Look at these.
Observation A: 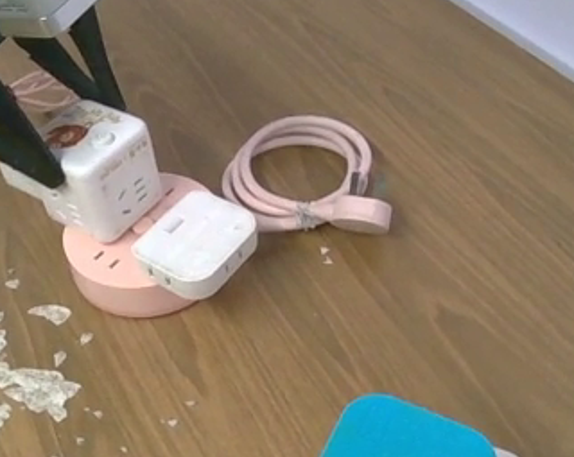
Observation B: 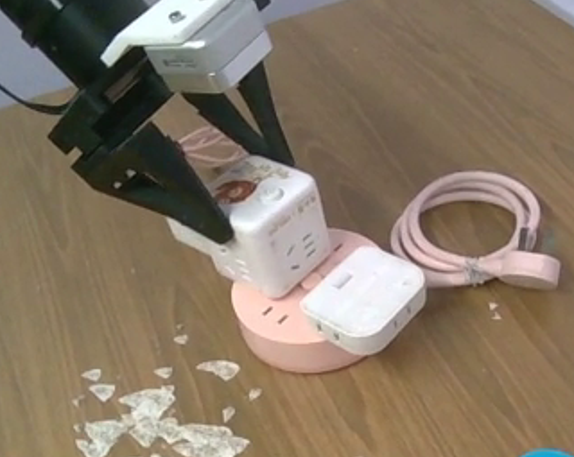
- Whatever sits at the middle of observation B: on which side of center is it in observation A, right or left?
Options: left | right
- left
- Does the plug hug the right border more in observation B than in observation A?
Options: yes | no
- yes
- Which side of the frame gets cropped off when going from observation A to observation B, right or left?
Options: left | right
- right
